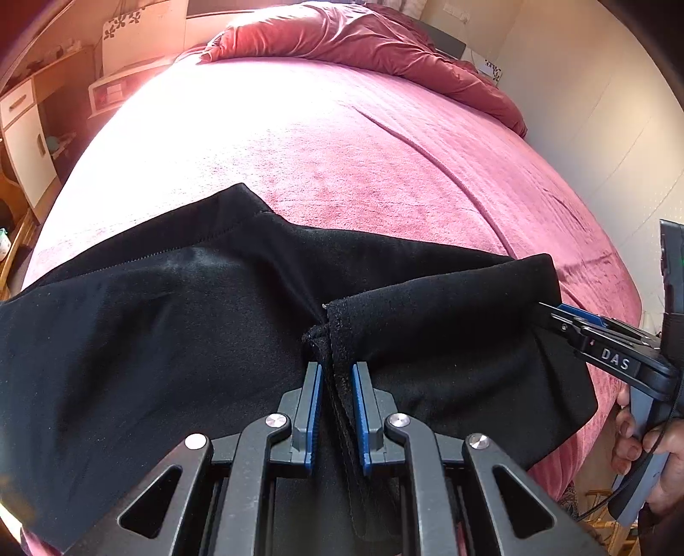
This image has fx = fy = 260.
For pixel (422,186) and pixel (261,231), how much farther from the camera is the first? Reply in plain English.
Roughly 11.4 cm.
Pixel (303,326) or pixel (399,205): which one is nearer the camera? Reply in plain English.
That would be pixel (303,326).
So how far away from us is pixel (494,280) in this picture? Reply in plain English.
It's about 16.5 cm away.
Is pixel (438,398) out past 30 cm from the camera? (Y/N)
N
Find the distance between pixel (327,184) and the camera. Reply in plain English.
The depth is 24.8 cm.
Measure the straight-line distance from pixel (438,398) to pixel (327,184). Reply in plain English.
I get 21.7 cm.
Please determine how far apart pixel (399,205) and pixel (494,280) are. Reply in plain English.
Straight line: 13.5 cm.
